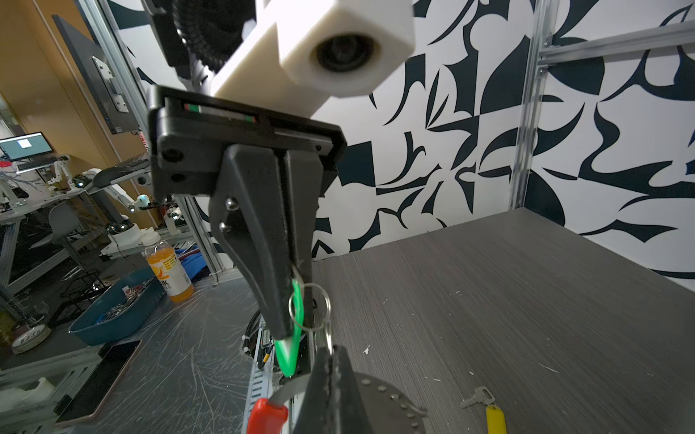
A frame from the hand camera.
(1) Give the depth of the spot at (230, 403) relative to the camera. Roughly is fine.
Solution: 17 inches
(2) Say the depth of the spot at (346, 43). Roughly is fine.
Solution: 3 inches
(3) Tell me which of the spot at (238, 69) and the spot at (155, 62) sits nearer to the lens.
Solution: The spot at (238, 69)
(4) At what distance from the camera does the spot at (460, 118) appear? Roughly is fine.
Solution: 28 inches
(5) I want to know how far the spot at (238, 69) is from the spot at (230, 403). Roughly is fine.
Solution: 20 inches
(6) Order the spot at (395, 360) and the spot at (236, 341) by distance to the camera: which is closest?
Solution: The spot at (395, 360)
